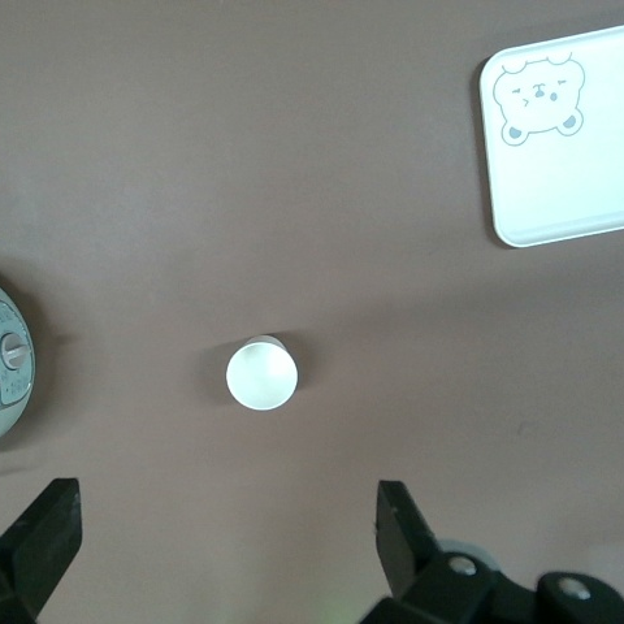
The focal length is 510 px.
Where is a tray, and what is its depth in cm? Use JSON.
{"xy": [575, 107], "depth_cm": 56.9}
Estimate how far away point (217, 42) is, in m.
0.566
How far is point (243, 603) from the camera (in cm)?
69.6
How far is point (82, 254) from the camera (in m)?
0.613
